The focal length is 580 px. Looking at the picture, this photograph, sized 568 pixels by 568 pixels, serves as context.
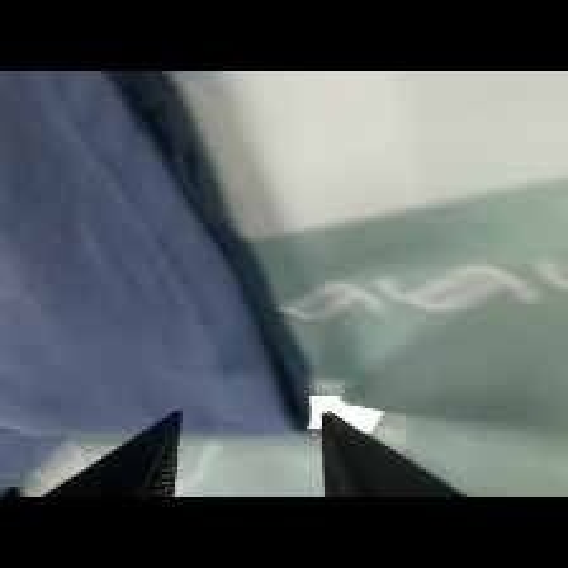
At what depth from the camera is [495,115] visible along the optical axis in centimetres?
11.0

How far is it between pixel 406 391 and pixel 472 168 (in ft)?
0.212

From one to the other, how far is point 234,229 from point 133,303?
2.47 inches

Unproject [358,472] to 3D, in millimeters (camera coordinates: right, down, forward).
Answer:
(30, 42, 154)

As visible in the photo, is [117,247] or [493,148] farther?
[117,247]

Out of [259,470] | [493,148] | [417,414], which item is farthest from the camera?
[259,470]

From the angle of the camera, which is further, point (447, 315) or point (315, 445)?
point (315, 445)

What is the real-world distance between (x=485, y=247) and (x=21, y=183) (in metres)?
0.161

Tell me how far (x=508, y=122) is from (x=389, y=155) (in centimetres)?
2.4

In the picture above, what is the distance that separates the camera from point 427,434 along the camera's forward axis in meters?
0.161

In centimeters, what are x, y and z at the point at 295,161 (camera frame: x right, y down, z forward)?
(1.2, -3.7, 14.0)

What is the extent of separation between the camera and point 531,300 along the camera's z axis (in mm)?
124

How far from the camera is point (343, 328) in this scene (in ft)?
0.521

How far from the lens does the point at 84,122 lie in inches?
6.91

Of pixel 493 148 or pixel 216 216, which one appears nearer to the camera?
pixel 493 148

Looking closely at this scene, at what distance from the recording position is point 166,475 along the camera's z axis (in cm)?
17.0

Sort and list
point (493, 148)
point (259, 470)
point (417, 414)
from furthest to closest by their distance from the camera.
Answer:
point (259, 470)
point (417, 414)
point (493, 148)

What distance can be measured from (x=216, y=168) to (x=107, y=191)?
4.8 cm

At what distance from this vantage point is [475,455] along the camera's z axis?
155 millimetres

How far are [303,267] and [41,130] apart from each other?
0.327 ft

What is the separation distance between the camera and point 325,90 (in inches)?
4.96

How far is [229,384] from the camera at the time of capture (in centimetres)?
20.1

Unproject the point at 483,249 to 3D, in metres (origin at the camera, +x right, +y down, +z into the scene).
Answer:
(0.051, -0.014, 0.125)
